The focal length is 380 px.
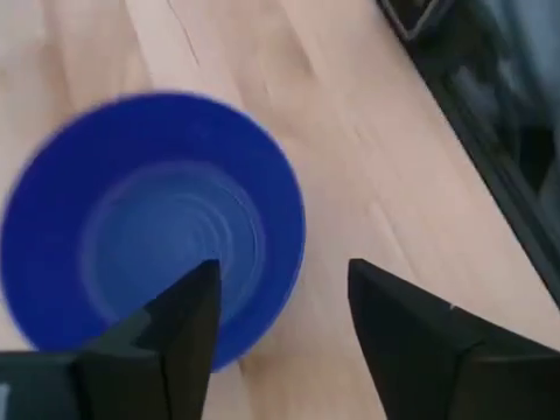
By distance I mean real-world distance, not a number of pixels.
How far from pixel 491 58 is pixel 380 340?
0.579ft

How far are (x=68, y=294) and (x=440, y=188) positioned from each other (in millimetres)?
192

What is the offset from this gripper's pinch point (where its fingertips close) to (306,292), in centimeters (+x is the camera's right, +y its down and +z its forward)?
(1.0, 2.0, 7.5)

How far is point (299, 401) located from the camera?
168 mm

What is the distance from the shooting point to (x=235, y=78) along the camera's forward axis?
0.727ft

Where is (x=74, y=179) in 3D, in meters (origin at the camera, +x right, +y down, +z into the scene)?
(-0.095, -0.014, 0.167)

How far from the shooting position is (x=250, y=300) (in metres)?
0.18

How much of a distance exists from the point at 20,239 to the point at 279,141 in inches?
5.25

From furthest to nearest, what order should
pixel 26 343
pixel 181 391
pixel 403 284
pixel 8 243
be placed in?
pixel 26 343, pixel 8 243, pixel 403 284, pixel 181 391

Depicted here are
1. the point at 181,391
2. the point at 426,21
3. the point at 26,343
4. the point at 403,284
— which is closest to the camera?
the point at 181,391

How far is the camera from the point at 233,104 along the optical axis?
21.6 centimetres

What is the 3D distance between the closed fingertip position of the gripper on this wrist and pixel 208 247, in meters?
0.09

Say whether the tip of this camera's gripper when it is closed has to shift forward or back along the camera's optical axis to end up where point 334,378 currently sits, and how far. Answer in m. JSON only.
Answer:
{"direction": "forward", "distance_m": 0.063}

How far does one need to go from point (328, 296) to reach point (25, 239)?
0.14 meters

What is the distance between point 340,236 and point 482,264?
71 mm

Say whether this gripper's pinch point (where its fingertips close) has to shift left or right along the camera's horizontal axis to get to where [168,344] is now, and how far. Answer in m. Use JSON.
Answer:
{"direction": "left", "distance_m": 0.020}

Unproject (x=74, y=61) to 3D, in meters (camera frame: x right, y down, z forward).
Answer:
(-0.125, -0.090, 0.220)

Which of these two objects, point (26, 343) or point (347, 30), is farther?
point (347, 30)

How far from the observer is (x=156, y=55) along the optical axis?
0.22m

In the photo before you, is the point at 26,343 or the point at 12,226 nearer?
the point at 12,226

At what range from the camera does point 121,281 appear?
180mm

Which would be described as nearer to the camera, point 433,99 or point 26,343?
point 26,343

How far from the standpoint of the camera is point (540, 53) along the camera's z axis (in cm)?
38.6

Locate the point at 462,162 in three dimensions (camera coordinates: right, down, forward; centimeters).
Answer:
(9.8, -2.5, 21.1)

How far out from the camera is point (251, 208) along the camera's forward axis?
18.6 centimetres

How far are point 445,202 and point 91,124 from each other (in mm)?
178

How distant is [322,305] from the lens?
0.18 meters
